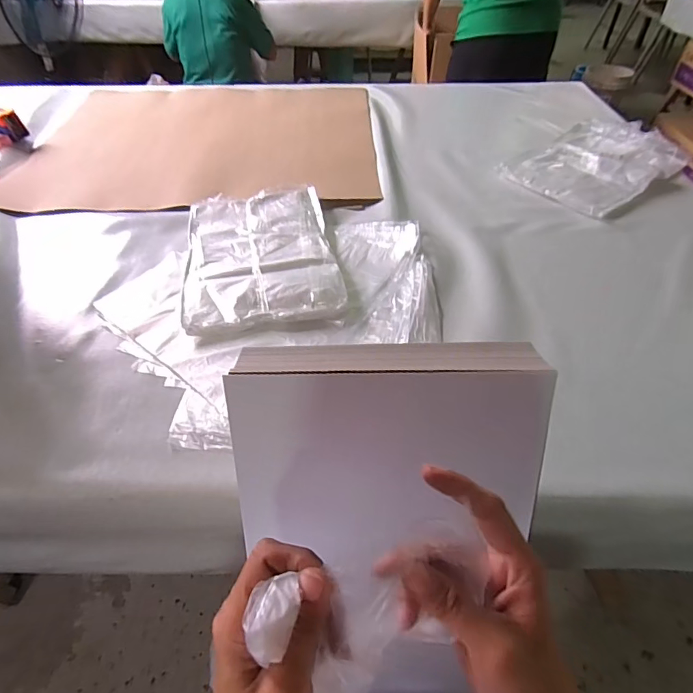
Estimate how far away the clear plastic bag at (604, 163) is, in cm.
88.7
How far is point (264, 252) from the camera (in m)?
0.701
